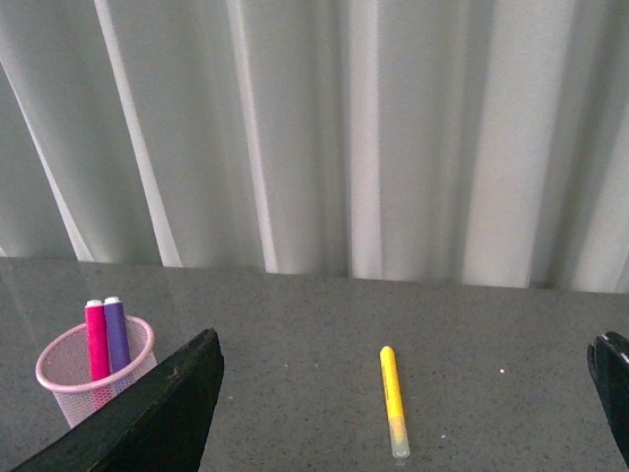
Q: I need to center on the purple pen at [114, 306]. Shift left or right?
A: The answer is left.
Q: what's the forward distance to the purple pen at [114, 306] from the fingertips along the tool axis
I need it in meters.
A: About 0.242 m along the axis.
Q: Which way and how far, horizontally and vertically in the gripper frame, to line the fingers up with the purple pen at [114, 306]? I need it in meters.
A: Move the gripper 0.231 m left and 0.180 m down.
